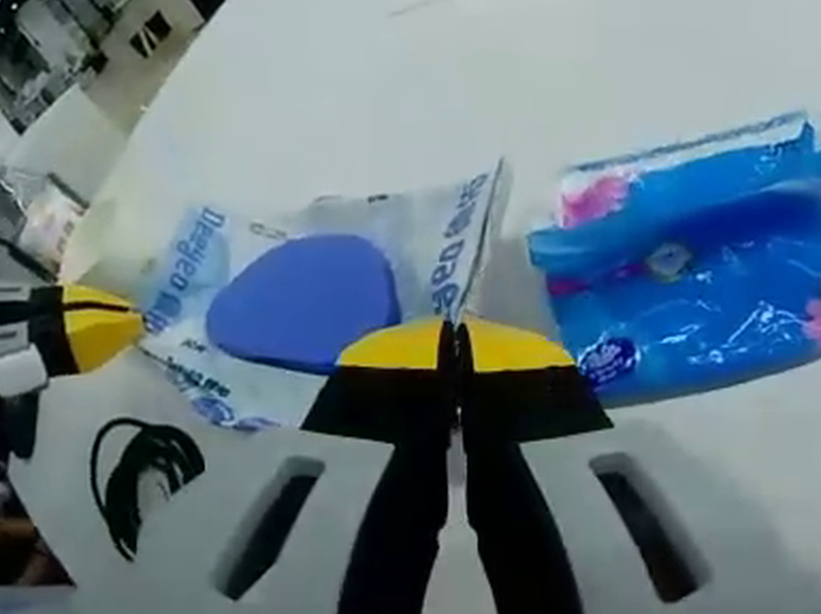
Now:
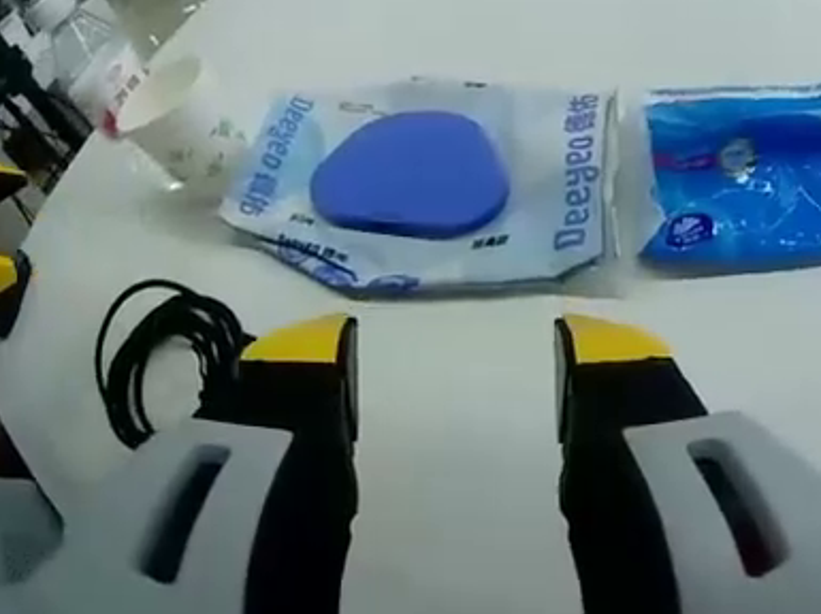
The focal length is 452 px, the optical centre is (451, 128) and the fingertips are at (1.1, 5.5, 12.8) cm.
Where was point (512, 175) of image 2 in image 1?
[402, 303]
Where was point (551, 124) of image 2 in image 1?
[436, 233]
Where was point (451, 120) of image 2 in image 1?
[343, 241]
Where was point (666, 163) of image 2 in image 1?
[576, 285]
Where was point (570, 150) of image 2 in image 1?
[439, 264]
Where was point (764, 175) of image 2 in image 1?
[704, 281]
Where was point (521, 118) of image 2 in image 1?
[412, 232]
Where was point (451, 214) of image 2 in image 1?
[329, 346]
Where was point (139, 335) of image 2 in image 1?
[125, 463]
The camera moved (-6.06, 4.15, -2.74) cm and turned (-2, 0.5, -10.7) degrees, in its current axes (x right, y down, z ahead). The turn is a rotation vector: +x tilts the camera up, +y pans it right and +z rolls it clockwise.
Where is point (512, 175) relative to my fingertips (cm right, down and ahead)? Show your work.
In image 1: (402, 303)
Lens distortion: small
Without the rotation = (402, 303) rotated by (2, -0.5, 10.7) degrees = (369, 273)
Parallax in x = 369 - 512 = -143 px
Pixels from centre = 369 - 451 = -82 px
Depth = (focal length · move right - pixels from centre · move ahead) / parallax = (452 · (-6.06) - (-82) · (-2.74)) / (-143) = (-2739.12 - 224.68) / (-143) = -2963.8 / (-143) = 20.7 cm
Right of the camera = (x - centre x) · depth / focal length = (512 - 451) · 20.7 / 452 = 2.8 cm
Down from the camera = (y - centre y) · depth / focal length = (175 - 128) · 20.7 / 452 = 2.2 cm
Offset = (right, down, depth) - fingertips = (2.8, 2.2, 20.7) - (1.1, 5.5, 12.8) = (1.7, -3.3, 7.9) cm
Would the fingertips close on that exact spot? no
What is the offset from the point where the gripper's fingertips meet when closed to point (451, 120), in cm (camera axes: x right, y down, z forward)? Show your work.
In image 1: (343, 241)
Lens distortion: small
Without the rotation = (343, 241) rotated by (2, -0.5, 10.7) degrees = (322, 203)
Parallax in x = 322 - 451 = -129 px
Pixels from centre = 322 - 451 = -129 px
Depth = (focal length · move right - pixels from centre · move ahead) / parallax = (452 · (-6.06) - (-129) · (-2.74)) / (-129) = (-2739.12 - 353.46) / (-129) = -3092.58 / (-129) = 24.0 cm
Right of the camera = (x - centre x) · depth / focal length = (451 - 451) · 24.0 / 452 = 0.0 cm
Down from the camera = (y - centre y) · depth / focal length = (120 - 128) · 24.0 / 452 = -0.4 cm
Offset = (right, down, depth) - fingertips = (0.0, -0.4, 24.0) - (1.1, 5.5, 12.8) = (-1.1, -5.9, 11.2) cm
Would the fingertips close on that exact spot? no
